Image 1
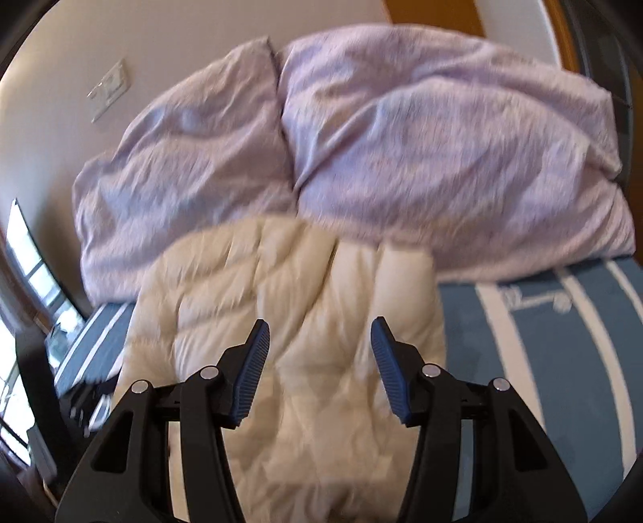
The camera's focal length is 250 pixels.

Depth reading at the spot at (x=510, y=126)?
16.1 centimetres
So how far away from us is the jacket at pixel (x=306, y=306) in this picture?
15.8 centimetres
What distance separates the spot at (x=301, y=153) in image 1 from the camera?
27.5 centimetres
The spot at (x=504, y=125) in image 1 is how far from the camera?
16.3 centimetres
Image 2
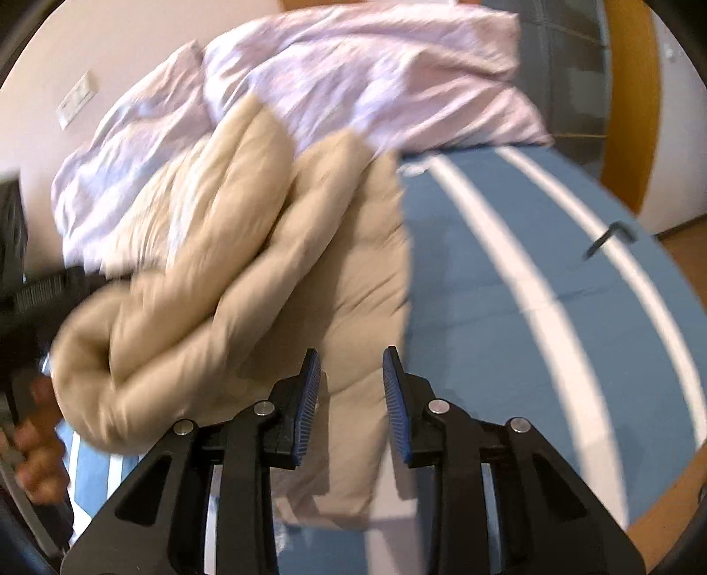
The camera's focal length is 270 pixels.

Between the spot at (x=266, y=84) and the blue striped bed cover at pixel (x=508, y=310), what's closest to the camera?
the blue striped bed cover at pixel (x=508, y=310)
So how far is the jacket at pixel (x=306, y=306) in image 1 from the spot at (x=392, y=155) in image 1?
17.0 centimetres
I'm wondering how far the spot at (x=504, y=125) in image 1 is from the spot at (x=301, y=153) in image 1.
23.0 centimetres
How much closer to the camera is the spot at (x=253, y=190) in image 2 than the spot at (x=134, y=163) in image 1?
19.7 centimetres
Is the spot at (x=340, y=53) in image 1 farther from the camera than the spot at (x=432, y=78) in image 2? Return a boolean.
false
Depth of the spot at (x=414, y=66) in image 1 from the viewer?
19.2 centimetres
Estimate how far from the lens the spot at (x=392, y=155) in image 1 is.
22.4 centimetres
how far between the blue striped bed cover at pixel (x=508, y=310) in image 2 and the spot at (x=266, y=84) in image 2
43.3 centimetres
